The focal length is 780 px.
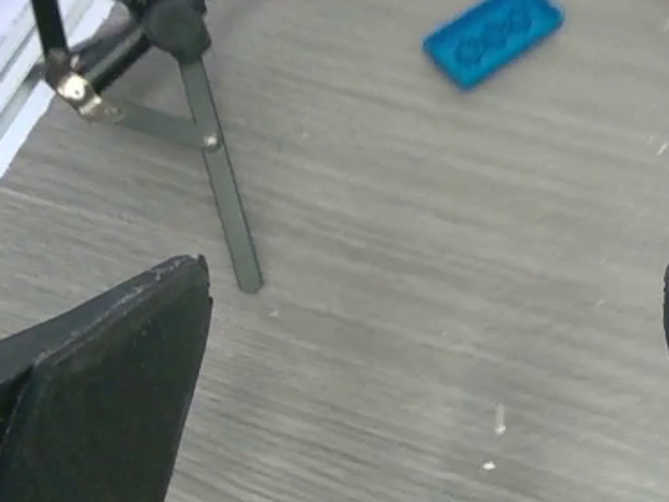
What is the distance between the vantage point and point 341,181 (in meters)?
0.351

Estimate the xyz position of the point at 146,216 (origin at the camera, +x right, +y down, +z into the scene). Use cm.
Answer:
(-8.1, -1.6, 35.6)

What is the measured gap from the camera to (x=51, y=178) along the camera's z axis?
1.209 feet

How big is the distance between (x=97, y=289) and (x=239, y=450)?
93 millimetres

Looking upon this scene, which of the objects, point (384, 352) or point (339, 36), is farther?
point (339, 36)

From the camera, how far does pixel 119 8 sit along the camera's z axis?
15.72 inches

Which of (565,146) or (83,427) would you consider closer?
(83,427)

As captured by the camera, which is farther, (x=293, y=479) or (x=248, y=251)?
(x=248, y=251)

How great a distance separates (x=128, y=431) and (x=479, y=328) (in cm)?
21.7

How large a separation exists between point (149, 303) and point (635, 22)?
0.323 m

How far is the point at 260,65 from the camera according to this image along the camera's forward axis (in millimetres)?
380

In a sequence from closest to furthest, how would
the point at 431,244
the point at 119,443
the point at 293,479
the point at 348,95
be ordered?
the point at 119,443
the point at 293,479
the point at 431,244
the point at 348,95

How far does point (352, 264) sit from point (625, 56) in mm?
170

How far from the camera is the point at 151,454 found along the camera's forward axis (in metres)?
0.131

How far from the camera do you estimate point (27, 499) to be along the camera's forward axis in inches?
3.73

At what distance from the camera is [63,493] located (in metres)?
0.103

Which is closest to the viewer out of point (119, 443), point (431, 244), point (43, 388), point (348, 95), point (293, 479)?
point (43, 388)

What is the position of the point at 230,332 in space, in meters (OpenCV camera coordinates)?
(-0.041, 0.033, 0.330)

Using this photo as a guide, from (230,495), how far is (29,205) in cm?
15.8

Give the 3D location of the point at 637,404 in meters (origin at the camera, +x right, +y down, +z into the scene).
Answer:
(0.120, 0.061, 0.299)

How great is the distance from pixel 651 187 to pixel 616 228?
0.027 m

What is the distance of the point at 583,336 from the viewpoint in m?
0.311

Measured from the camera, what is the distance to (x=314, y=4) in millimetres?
391
